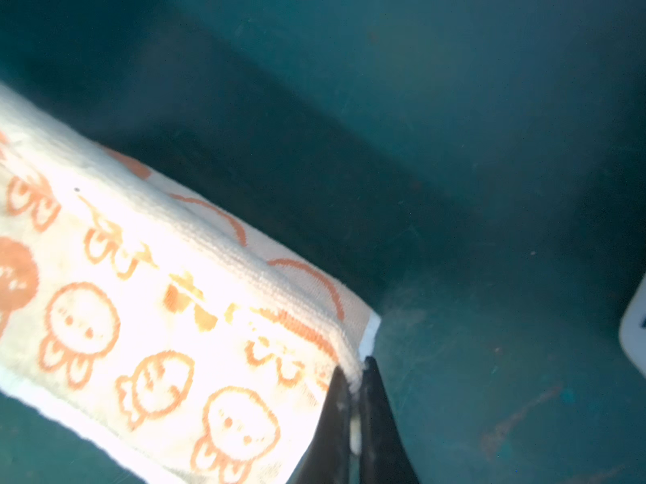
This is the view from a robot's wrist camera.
**The spot at pixel (372,107) vs the spot at pixel (46,229), which is nearer the lens? Answer in a sentence.**
Pretty sure it's the spot at pixel (372,107).

**Please tell me the depth of the cloth near (121,301) as seen from the camera. Answer in cm. Answer in a sentence.**
It's roughly 15.8 centimeters from the lens.

**Would you say the spot at pixel (613,290) sits under 25 centimeters away from the camera? Yes or no?**
yes

